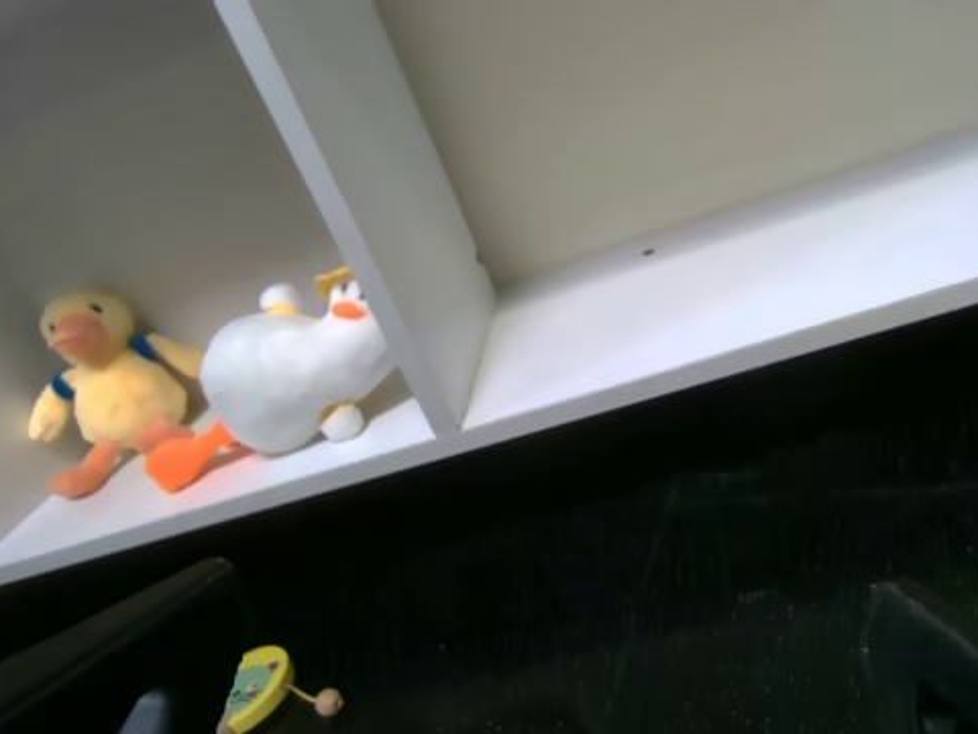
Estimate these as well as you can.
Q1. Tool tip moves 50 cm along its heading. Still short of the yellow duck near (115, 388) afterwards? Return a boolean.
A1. False

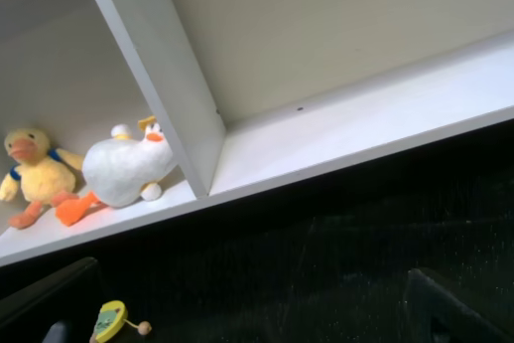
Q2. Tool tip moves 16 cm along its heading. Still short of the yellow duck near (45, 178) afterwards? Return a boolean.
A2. True

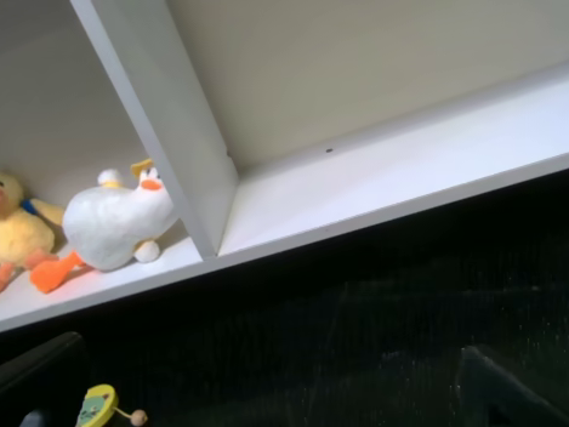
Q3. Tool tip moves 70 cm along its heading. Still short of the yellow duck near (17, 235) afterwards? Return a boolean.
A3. False

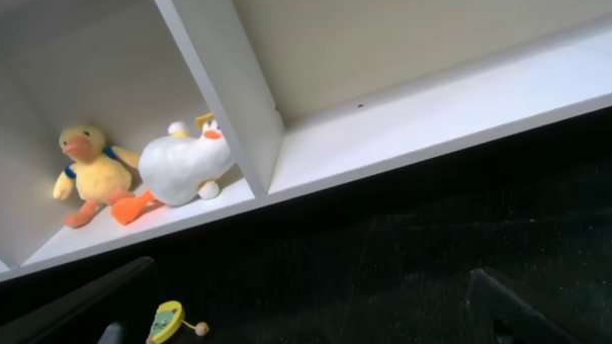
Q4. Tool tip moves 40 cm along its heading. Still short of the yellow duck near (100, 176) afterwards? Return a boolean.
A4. False

